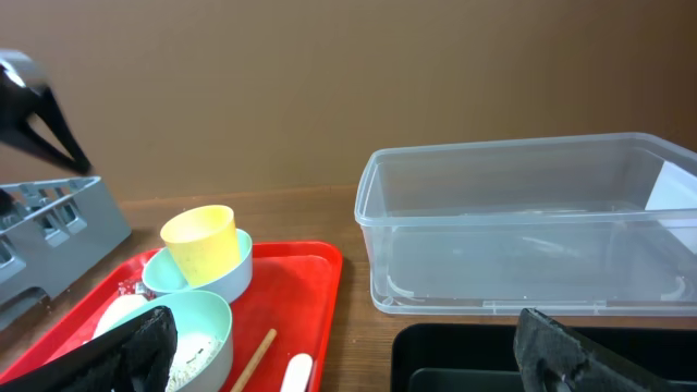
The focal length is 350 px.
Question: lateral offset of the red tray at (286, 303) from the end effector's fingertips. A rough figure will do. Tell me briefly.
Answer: Maybe 6 centimeters left.

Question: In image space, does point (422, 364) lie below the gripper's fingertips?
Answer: Yes.

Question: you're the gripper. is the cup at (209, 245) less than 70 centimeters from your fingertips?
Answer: yes

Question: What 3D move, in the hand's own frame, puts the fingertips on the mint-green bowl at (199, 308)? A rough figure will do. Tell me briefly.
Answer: Move 14 centimeters left, 16 centimeters down and 18 centimeters forward.

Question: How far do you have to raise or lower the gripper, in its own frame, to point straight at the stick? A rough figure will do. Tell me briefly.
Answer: Roughly 18 centimeters down.

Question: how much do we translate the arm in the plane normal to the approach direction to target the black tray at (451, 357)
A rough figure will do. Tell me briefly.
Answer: Move the gripper 8 centimeters right and 16 centimeters down.

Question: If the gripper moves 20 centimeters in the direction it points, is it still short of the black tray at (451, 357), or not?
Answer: no

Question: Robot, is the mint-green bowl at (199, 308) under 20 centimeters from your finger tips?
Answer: no

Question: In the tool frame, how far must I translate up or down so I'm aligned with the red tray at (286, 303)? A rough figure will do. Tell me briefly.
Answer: It's 19 centimeters down.

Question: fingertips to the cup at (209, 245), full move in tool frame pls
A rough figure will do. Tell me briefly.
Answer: Shift 14 centimeters left, 12 centimeters down and 23 centimeters forward.

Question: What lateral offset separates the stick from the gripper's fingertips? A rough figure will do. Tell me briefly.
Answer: About 7 centimeters left.

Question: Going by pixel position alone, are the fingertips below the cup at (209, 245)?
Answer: Yes.

